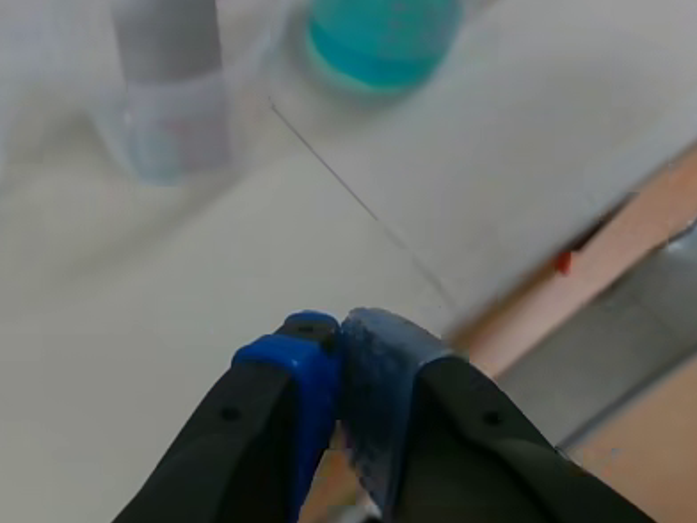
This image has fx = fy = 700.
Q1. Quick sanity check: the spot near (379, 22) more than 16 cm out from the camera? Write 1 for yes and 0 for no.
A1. 1

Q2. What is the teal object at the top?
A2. It looks like a translucent teal cup or container, only partly in view.

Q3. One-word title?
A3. Gripper

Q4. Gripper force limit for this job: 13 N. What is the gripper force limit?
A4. 13 N

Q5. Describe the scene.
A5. A gripper with one bright blue fingertip and one worn grey-blue fingertip points at a pale surface with a thin dark line across it. A clear container and a teal one stand near the top. On the right, past the surface's edge, are a brownish-orange strip and a grey area.

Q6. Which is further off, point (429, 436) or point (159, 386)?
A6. point (159, 386)

